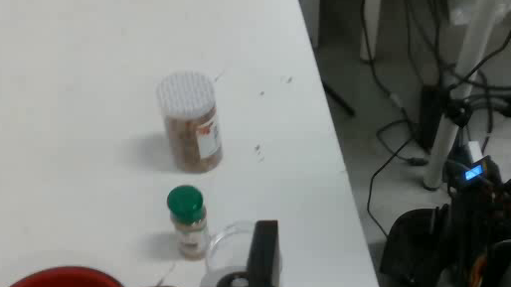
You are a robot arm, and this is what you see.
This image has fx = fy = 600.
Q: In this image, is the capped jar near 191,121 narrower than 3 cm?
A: No
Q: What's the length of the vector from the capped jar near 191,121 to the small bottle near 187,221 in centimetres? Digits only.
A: 12.4
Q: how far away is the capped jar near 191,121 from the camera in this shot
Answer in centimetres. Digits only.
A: 67.9
